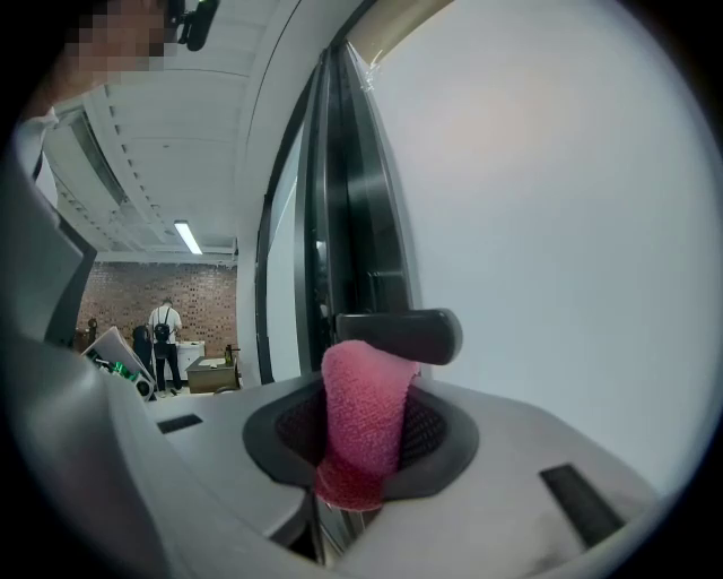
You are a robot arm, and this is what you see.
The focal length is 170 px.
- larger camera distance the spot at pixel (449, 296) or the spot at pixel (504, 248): The spot at pixel (449, 296)
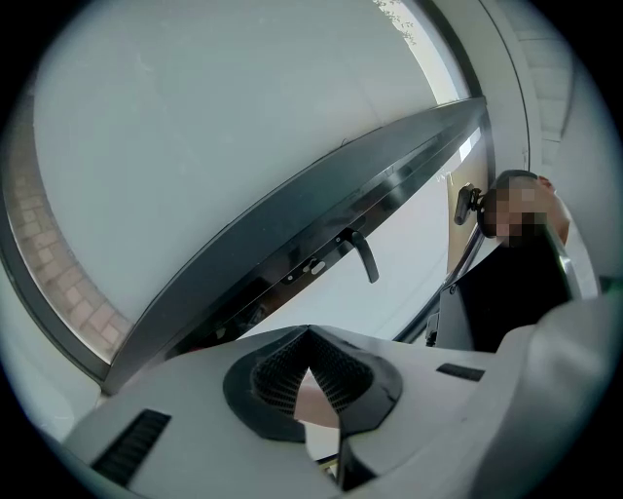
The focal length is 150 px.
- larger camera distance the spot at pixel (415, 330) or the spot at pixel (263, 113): The spot at pixel (415, 330)
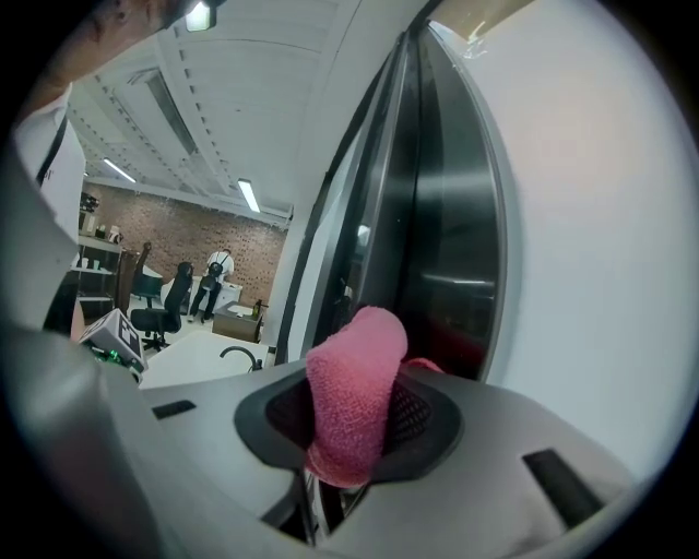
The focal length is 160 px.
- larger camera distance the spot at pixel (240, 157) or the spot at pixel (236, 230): The spot at pixel (236, 230)
